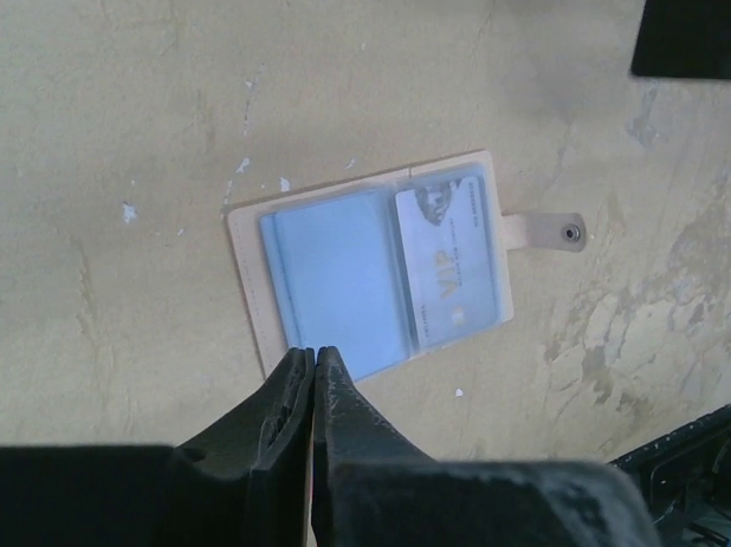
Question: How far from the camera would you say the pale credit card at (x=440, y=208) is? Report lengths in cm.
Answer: 28 centimetres.

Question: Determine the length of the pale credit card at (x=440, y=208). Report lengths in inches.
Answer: 3 inches.

